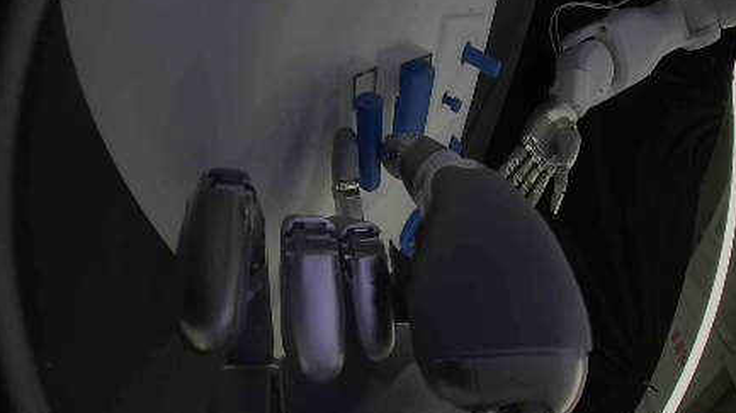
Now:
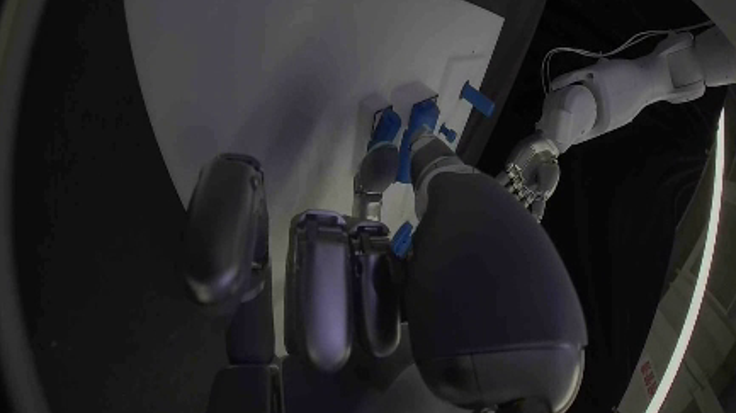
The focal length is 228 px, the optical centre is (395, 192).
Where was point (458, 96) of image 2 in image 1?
[459, 59]
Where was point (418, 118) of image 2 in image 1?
[411, 81]
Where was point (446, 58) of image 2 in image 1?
[440, 15]
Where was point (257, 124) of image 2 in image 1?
[214, 104]
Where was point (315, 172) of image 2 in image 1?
[294, 154]
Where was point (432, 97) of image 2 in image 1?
[425, 56]
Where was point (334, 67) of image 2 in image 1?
[299, 28]
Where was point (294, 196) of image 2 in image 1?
[273, 183]
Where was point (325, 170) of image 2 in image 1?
[307, 151]
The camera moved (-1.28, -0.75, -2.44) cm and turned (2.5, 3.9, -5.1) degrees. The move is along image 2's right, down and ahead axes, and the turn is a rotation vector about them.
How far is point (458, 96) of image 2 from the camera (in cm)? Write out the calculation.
Same point in image 1: (459, 59)
Lens distortion: too large to triangulate
Depth ≈ 27.5 cm
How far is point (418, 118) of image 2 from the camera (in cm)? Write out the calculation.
Same point in image 1: (411, 81)
Lens distortion: too large to triangulate
Depth ≈ 17.4 cm
